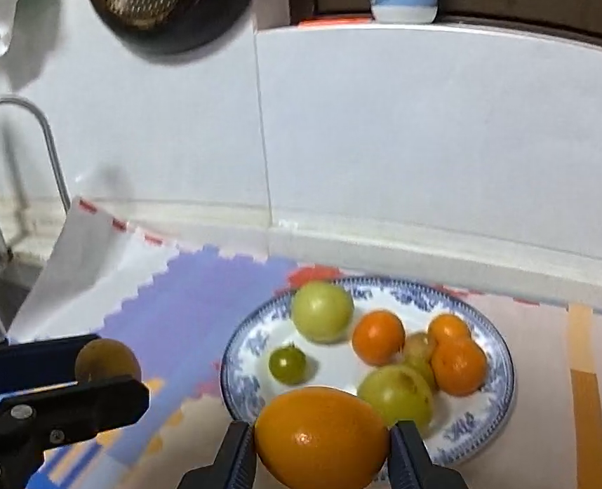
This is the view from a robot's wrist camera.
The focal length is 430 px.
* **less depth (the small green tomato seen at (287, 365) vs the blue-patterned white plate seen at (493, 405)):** blue-patterned white plate
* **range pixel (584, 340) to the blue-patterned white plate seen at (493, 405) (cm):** 13.6
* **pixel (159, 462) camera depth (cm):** 24.7
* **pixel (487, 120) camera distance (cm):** 32.8
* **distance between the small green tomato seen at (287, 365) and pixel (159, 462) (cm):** 11.3
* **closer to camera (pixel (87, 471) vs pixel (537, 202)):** pixel (87, 471)
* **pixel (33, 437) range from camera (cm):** 9.3
